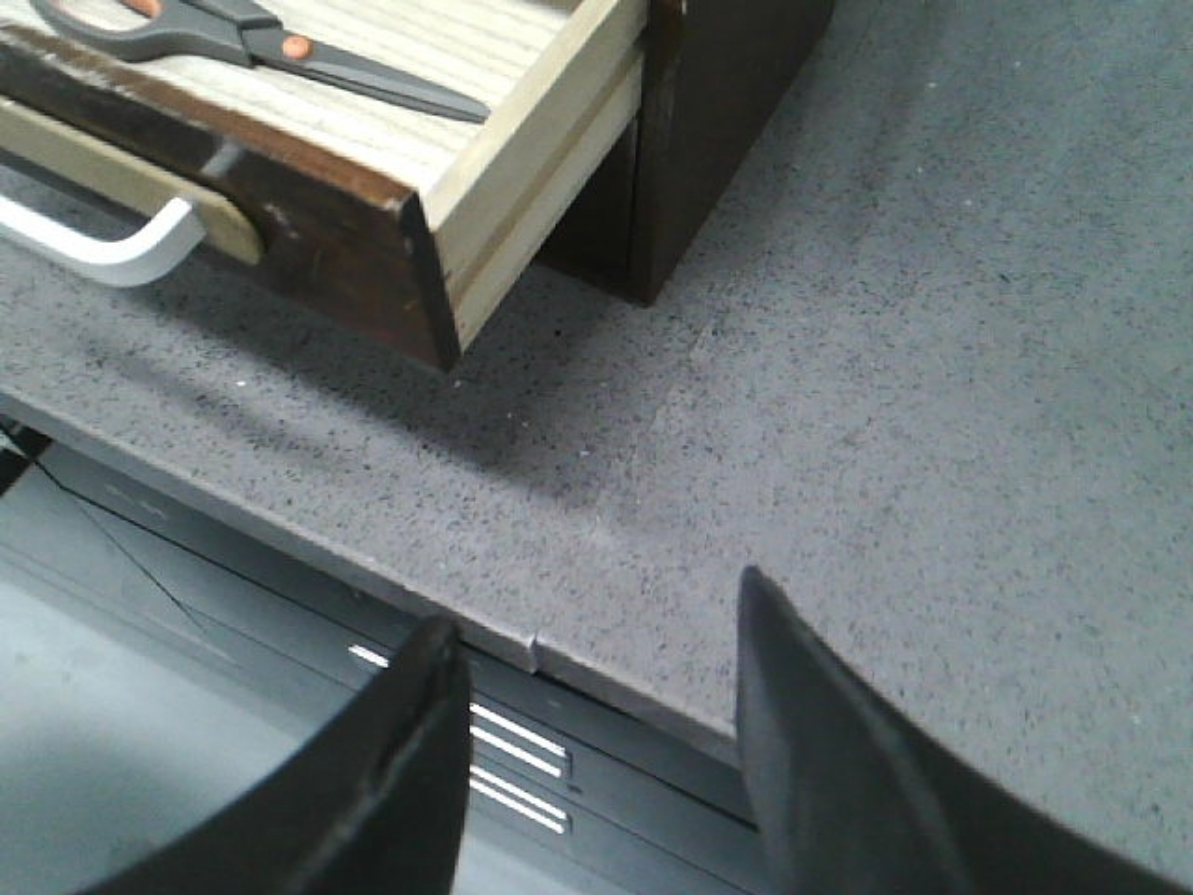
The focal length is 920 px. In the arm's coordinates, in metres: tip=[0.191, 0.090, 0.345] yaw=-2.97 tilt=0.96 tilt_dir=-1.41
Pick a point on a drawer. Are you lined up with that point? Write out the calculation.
Drawer: pixel (543, 178)
Where the gripper would land, going straight down: below the picture
Gap right in the picture ≈ -0.017 m
Gap up in the picture ≈ 0.193 m
Picture right, in the arm's axes = (cos(yaw), sin(yaw)) = (cos(-2.97), sin(-2.97)) = (-0.985, -0.171)
Picture up, in the arm's axes = (-sin(yaw), cos(yaw)) = (0.171, -0.985)
Move = gap right × picture right + gap up × picture up = -0.017 × (-0.985, -0.171) + 0.193 × (0.171, -0.985) = (0.050, -0.187) m
Goal = tip + move = (0.191, 0.090) + (0.050, -0.187) = (0.241, -0.097) m
Distance to move = √(0.050² + (-0.187)²) = 0.194 m
Lined up (within 0.02 m)? 0.194 ≥ 0.02, so no
